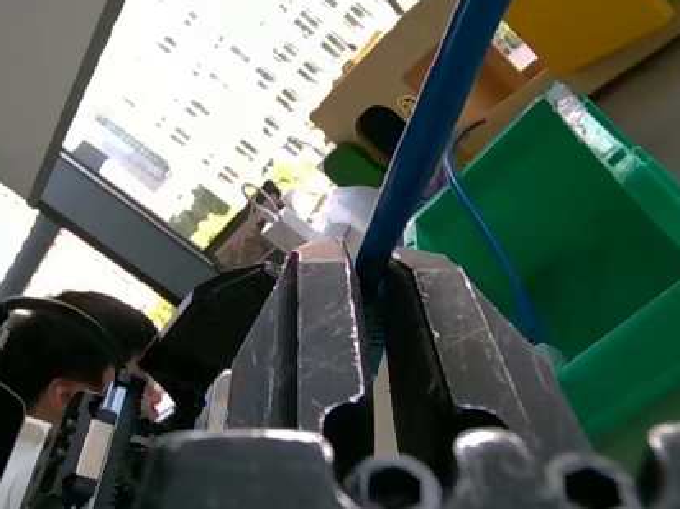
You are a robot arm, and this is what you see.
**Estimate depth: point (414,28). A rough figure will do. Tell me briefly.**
From the lens, point (414,28) is about 50 cm away.

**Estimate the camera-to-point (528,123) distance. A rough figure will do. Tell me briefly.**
Measured from the camera, point (528,123) is 37 cm away.

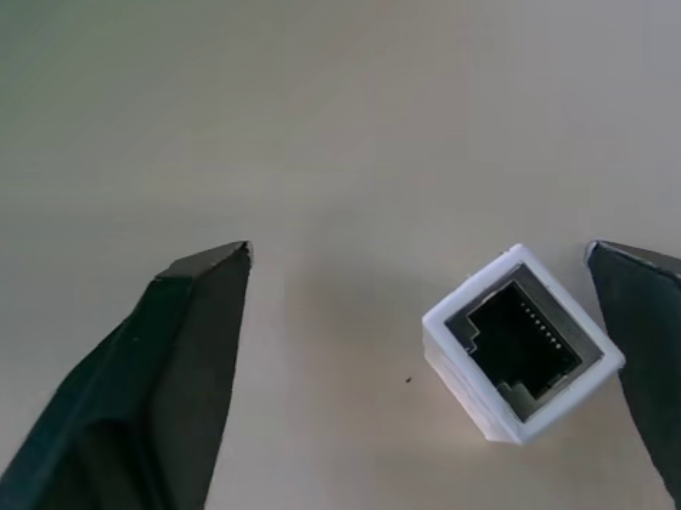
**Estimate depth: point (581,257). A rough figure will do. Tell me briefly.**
From the lens, point (581,257) is about 11 cm away.

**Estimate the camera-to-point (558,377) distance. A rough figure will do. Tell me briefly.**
Measured from the camera, point (558,377) is 9 cm away.

